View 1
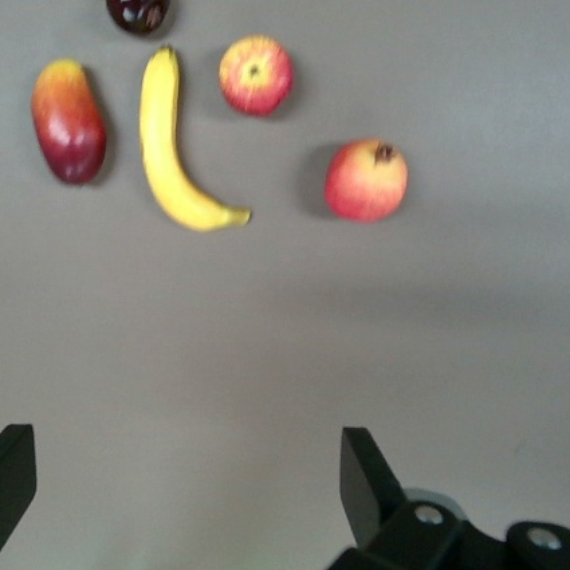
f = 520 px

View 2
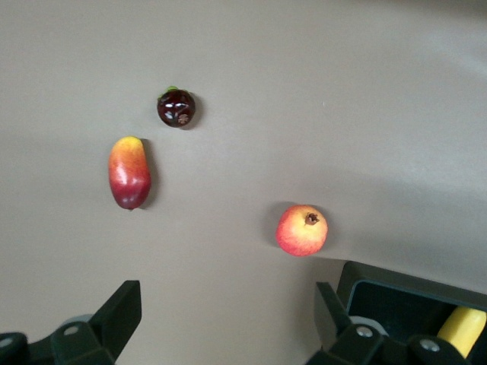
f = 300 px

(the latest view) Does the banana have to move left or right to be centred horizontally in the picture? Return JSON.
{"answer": "left"}
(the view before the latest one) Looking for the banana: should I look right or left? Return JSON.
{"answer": "left"}
